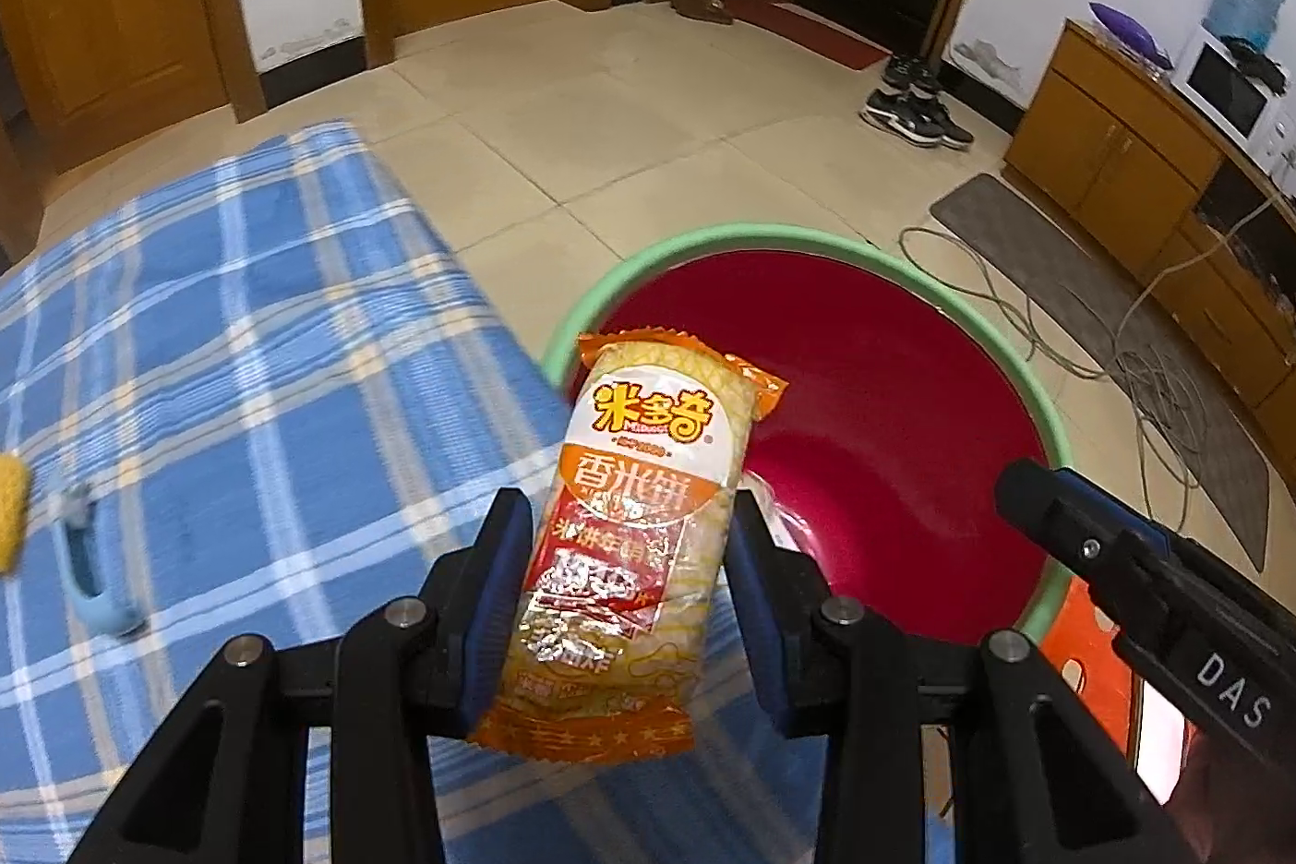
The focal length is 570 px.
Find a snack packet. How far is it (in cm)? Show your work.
Position in the image: (630, 534)
Edge pixels: (541, 528), (718, 575)
Apparent size = sqrt((718 - 541)^2 + (575 - 528)^2) = 183 px
Actual size: about 3.5 cm
Distance from the camera = focal length * actual size / apparent size = 570 * 3.5 / 183 = 10.9 cm
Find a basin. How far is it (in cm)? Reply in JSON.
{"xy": [1041, 409], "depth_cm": 21.6}
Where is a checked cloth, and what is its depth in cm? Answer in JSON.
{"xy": [178, 340], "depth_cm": 18.7}
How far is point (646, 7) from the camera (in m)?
1.971
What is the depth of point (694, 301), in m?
0.290
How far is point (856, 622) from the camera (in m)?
0.072
